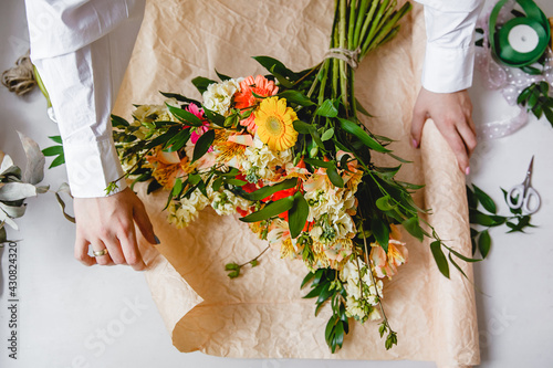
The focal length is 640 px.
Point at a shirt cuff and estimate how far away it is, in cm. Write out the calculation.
Position in the image: (93, 168)
Edges: (68, 142), (116, 192)
Span in the image = sqrt((116 - 68)^2 + (192 - 142)^2) = 69 px
Real span: about 8.9 cm
Distance from the camera = focal length * real span / span in the image = 640 * 8.9 / 69 = 82.6 cm
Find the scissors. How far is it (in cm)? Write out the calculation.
Position in the image: (524, 195)
Edges: (522, 212), (532, 156)
Span in the image = sqrt((532 - 522)^2 + (212 - 156)^2) = 57 px
Real span: about 9.0 cm
Distance from the camera = focal length * real span / span in the image = 640 * 9.0 / 57 = 101.1 cm
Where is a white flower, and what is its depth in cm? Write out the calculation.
Position in the image: (361, 291)
Edges: (352, 259), (368, 318)
Span in the image = sqrt((368 - 352)^2 + (318 - 259)^2) = 61 px
Real span: about 8.3 cm
Distance from the camera = focal length * real span / span in the image = 640 * 8.3 / 61 = 87.1 cm
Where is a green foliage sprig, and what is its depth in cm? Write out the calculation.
Position in the image: (490, 219)
Edges: (467, 199), (523, 231)
Span in the image = sqrt((523 - 467)^2 + (231 - 199)^2) = 64 px
Real span: about 10.1 cm
Distance from the camera = focal length * real span / span in the image = 640 * 10.1 / 64 = 101.0 cm
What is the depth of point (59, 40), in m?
0.749
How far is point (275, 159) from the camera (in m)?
0.766
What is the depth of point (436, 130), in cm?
94.4
